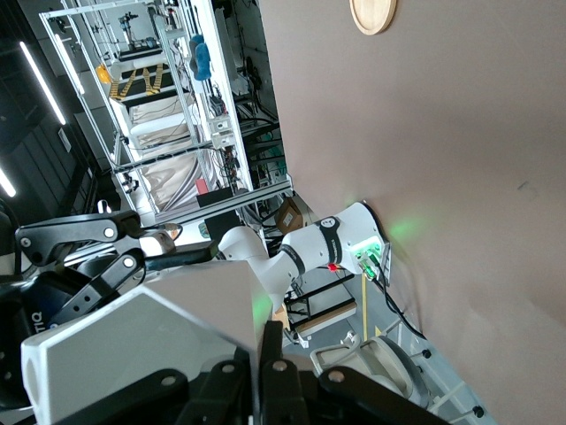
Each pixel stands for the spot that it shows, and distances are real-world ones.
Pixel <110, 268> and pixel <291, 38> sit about 1028 millimetres from each other.
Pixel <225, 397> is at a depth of 96 millimetres.
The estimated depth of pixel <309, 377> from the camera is 118 millimetres.
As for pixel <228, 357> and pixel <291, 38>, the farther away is pixel <291, 38>.
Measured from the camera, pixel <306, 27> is 944 millimetres away.
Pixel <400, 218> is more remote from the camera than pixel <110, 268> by 583 millimetres.
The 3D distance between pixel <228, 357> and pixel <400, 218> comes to 708 millimetres.
